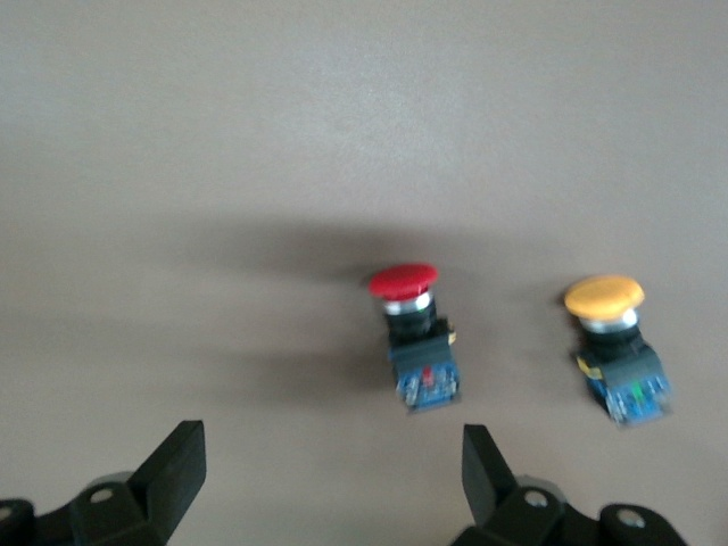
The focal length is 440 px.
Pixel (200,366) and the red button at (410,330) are 13.3 cm apart.
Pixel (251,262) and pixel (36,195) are 12.9 cm apart.
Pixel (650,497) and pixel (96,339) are 37.2 cm apart.
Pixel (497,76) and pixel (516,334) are 14.8 cm apart.
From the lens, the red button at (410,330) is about 24.2 cm away.
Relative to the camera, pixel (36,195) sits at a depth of 25.2 cm.
